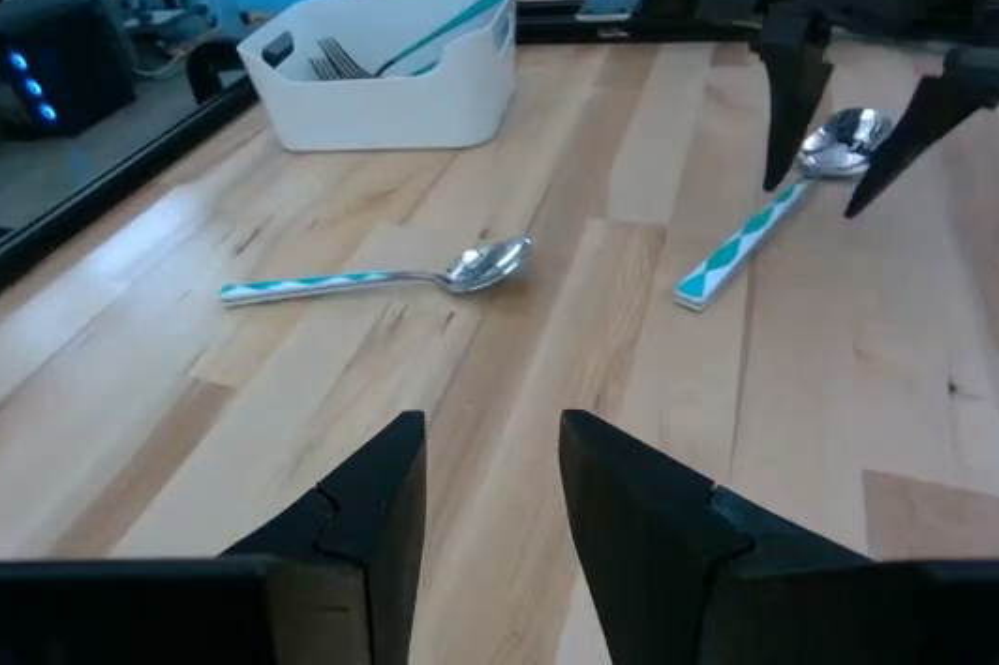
Operator: From the wrist camera view, how far is the spoon at (838, 147) from the fingertips?
A. 51.9 cm
B. 35.9 cm
Robot: B.
